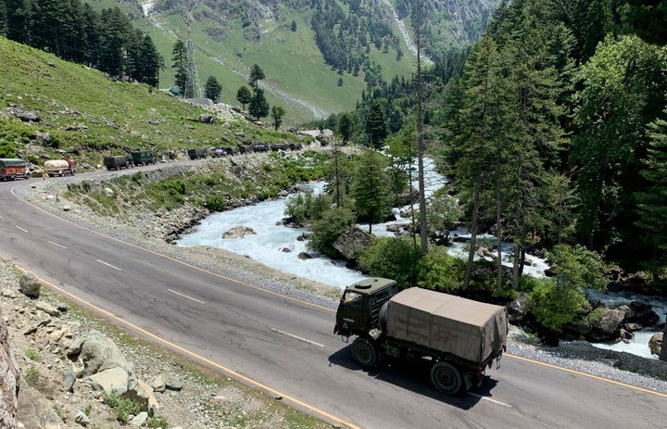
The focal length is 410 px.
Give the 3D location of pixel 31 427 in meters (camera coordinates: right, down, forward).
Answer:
(-5.21, 3.68, 7.00)

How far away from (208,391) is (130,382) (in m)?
3.35

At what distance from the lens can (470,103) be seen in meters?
29.8

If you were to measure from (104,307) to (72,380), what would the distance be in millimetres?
11487

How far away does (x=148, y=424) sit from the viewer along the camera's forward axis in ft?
37.0

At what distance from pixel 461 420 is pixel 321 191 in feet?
202

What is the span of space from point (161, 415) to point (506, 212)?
2789 centimetres

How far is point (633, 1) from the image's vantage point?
17.3 metres

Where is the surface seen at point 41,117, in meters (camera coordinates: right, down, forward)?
(-44.48, -14.80, 61.66)

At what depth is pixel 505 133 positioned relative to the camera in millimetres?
27734

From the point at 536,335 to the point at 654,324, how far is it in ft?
29.0

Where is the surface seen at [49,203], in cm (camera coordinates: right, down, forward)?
(-2863, -112, 4084)

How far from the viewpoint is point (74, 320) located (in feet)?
59.8

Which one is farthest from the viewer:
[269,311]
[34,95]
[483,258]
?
[34,95]

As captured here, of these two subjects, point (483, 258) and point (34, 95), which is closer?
point (483, 258)

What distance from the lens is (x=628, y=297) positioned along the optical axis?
32.2 m

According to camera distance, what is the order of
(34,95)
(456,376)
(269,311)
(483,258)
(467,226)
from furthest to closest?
(34,95) → (467,226) → (483,258) → (269,311) → (456,376)

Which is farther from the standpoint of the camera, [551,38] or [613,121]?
[551,38]

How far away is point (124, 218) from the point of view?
1844 inches

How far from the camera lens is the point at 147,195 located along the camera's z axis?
53.8m

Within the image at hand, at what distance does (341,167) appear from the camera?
6366 centimetres

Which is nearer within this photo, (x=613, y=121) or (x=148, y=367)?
(x=148, y=367)

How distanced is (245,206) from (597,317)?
5192 cm
